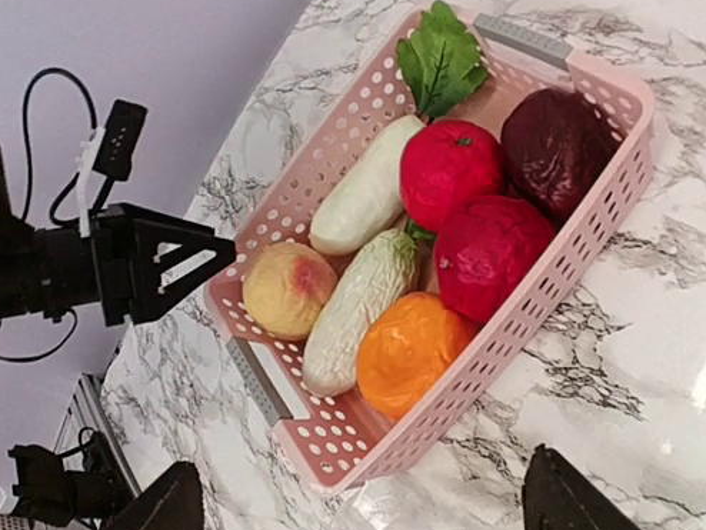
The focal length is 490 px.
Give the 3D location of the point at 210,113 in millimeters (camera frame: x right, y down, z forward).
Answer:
(-199, -210, 647)

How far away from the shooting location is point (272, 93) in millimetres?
571

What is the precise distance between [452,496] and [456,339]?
0.114 metres

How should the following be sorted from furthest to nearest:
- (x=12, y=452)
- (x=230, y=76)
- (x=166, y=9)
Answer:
(x=230, y=76)
(x=166, y=9)
(x=12, y=452)

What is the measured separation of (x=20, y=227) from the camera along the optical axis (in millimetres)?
271

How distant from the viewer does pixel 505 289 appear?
0.252m

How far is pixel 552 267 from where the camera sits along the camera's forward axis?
0.781 ft

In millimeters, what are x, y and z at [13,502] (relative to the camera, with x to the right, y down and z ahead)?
(-367, 263, 406)

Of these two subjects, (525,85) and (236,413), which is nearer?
(525,85)

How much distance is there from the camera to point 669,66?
0.928 feet

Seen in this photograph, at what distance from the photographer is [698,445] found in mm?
219

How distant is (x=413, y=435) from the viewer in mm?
275

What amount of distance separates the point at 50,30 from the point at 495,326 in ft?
1.901

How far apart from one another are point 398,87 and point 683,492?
0.348 meters

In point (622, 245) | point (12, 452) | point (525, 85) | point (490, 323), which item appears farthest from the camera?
point (12, 452)

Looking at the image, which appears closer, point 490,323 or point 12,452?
point 490,323

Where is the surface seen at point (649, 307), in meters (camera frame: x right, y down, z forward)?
(0.178, 0.028, 0.260)

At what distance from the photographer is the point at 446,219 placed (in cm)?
27.7

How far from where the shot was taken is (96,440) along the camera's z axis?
0.586 metres

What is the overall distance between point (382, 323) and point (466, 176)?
104 millimetres

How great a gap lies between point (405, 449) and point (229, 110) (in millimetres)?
542

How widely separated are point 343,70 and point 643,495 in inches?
18.49
